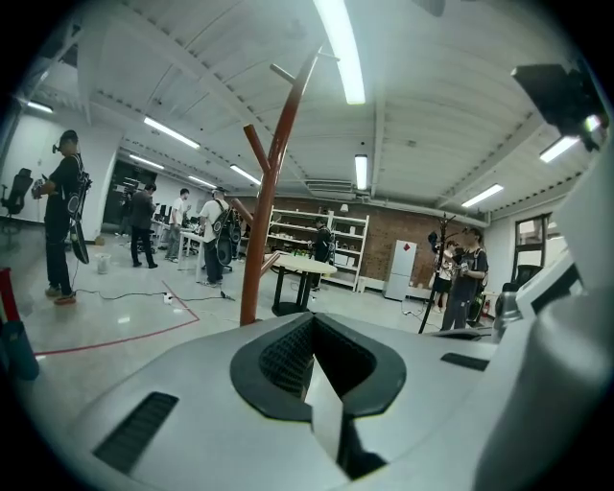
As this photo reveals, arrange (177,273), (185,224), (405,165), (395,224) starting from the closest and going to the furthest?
(177,273) → (405,165) → (185,224) → (395,224)

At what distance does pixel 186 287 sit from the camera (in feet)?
5.533

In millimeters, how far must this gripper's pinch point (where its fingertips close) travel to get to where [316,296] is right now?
2726

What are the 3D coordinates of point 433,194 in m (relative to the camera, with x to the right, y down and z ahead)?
(3.119, -1.253, 2.861)

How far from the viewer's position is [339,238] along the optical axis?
3.905 m

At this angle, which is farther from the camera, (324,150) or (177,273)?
(324,150)

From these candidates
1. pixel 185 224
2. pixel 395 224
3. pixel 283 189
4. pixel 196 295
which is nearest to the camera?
pixel 196 295

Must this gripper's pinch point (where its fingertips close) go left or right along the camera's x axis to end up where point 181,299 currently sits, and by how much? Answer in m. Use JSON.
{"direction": "left", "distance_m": 1.561}

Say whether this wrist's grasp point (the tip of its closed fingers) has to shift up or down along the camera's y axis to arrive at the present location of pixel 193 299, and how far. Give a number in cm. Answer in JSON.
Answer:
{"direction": "down", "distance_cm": 65.3}

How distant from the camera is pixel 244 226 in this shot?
180.97 inches

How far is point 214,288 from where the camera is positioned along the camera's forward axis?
77.54 inches

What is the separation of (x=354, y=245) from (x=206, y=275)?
11.425 ft

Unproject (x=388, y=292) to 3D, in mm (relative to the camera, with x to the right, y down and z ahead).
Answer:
(1922, 1173, 3160)

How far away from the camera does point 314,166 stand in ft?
10.394

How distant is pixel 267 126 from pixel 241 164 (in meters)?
1.888

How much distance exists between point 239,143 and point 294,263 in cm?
282.2

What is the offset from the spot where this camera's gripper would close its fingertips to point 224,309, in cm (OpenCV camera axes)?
(-102.7, 74.3, 141.1)

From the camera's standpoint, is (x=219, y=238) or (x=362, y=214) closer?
(x=219, y=238)

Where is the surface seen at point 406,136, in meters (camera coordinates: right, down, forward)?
(1.434, -1.586, 1.594)

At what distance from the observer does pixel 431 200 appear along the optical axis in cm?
320.5

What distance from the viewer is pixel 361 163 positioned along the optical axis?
209.3 cm

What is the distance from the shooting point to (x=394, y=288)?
3.118 m

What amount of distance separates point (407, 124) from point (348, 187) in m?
2.205

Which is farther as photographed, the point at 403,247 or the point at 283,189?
the point at 283,189

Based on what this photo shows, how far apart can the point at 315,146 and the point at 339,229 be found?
226.0 centimetres

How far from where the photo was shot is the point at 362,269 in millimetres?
3853

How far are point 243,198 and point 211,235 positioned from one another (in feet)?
11.464
